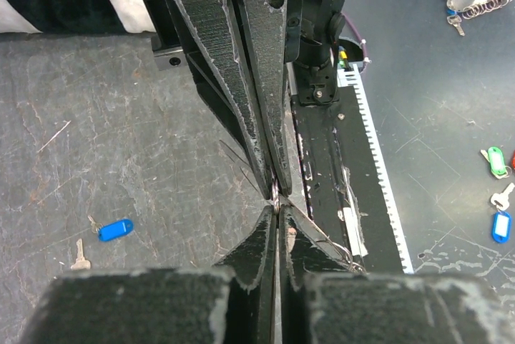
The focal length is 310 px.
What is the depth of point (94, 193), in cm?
45.9
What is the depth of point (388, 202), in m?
0.461
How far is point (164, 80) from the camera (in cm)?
54.4
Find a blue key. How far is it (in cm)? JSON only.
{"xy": [119, 228], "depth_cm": 43.5}
